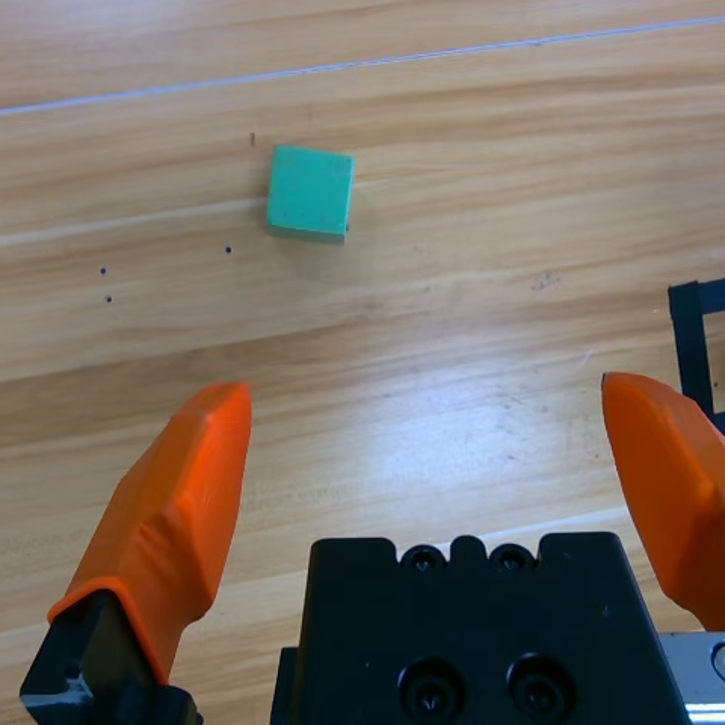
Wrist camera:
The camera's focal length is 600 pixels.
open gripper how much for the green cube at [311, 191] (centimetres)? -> 4.2 centimetres
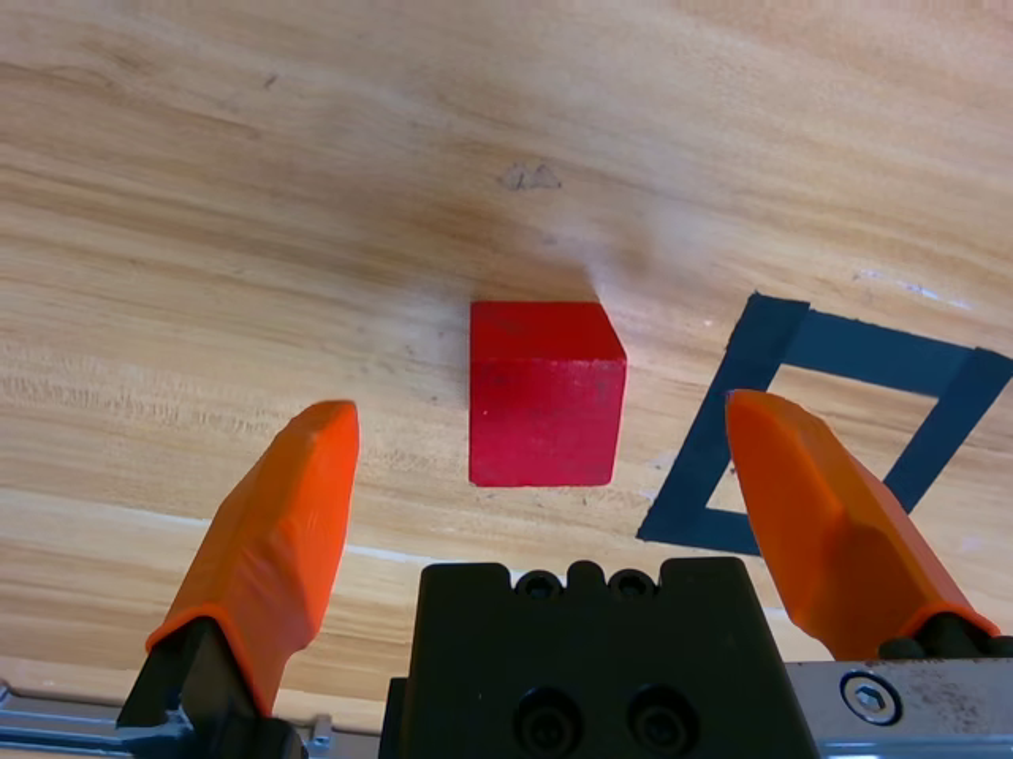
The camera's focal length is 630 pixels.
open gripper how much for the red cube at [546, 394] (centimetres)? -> 4.0 centimetres
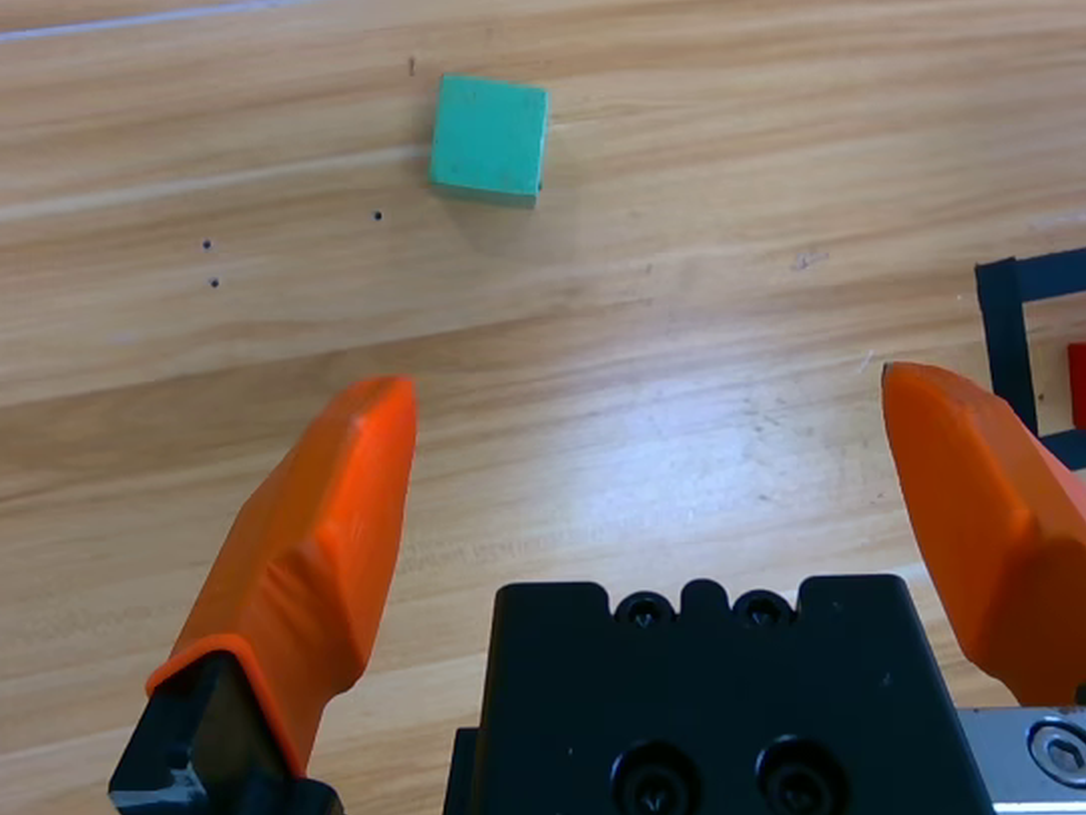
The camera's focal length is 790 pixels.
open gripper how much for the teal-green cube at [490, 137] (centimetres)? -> 4.2 centimetres
